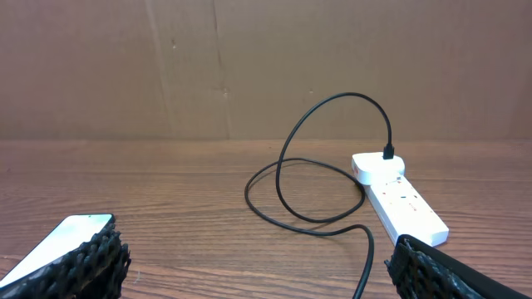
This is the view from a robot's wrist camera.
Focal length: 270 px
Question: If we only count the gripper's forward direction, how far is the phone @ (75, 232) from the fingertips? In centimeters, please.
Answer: 21.5 centimeters

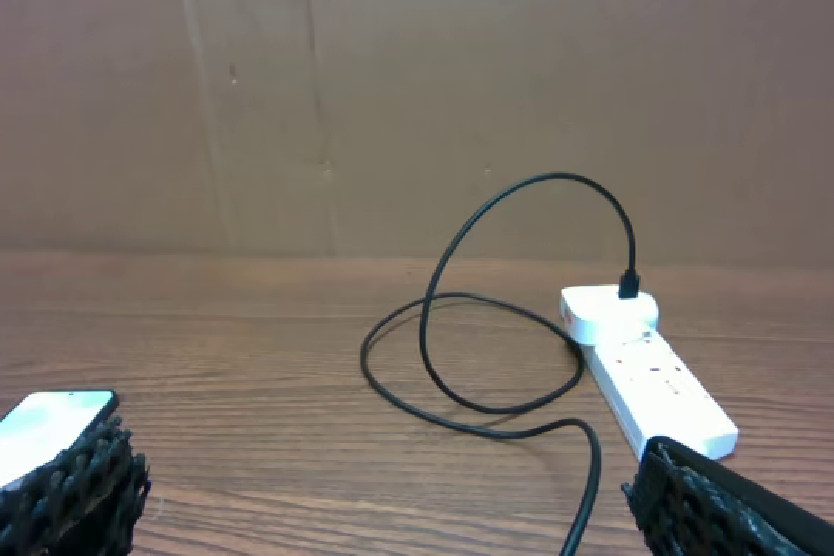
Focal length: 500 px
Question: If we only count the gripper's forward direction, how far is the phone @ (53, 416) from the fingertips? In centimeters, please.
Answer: 22.4 centimeters

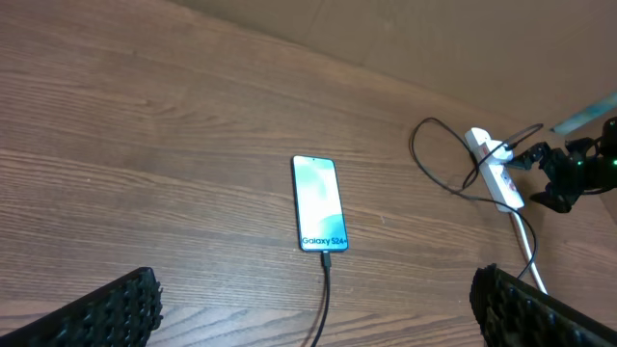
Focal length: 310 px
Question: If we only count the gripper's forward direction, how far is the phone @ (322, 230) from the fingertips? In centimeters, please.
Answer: 30.4 centimeters

